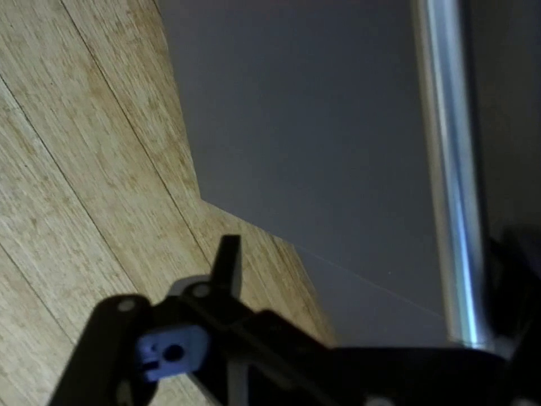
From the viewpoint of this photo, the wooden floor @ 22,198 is 67cm away.
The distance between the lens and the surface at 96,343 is 9cm.
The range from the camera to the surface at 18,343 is 69cm.
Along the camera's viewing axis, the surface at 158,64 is 72cm out.
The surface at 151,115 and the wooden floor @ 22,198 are 25cm apart.
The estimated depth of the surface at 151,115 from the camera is 73cm.
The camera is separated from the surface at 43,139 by 67cm.
